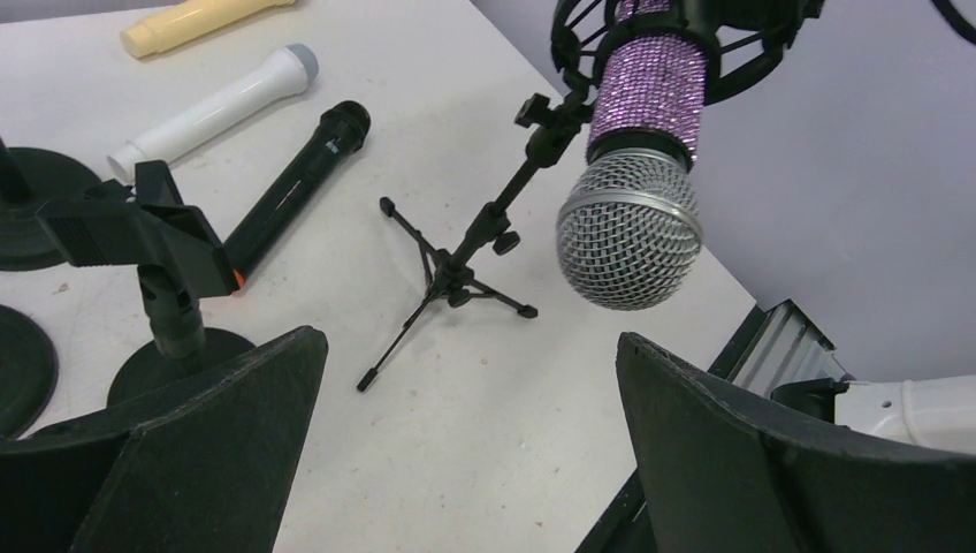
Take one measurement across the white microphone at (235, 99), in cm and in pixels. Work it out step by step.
True size ~ 22.9 cm
Edge pixels: (110, 167), (314, 57)
Size in the image = sqrt((314 - 110)**2 + (167 - 57)**2) = 232 px
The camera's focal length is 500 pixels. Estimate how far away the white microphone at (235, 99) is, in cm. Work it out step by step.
Depth = focal length * true size / size in the image = 500 * 22.9 / 232 = 49.4 cm
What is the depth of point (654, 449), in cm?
11.4
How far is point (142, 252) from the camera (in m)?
0.20
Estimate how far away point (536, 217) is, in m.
0.61
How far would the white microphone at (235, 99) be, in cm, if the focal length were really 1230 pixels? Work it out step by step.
Depth = focal length * true size / size in the image = 1230 * 22.9 / 232 = 121.4 cm
